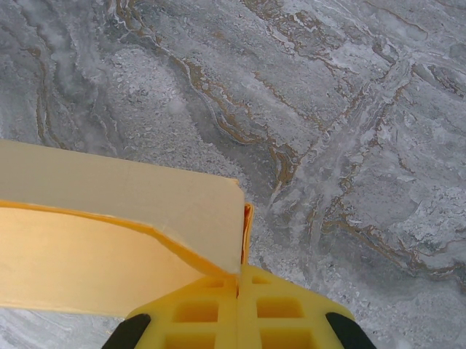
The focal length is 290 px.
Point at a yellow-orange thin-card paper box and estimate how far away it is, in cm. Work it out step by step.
Position in the image: (104, 235)
Edge pixels: (114, 314), (127, 161)
Size in pixels = √((127 − 114)² + (314 − 161)²) = 154 px
Real size ≈ 4.8 cm
Distance from the camera = focal length × real size ÷ size in pixels = 290 × 4.8 ÷ 154 = 9.0 cm
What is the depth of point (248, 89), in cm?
22.7
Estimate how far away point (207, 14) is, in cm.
23.9
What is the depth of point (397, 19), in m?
0.265
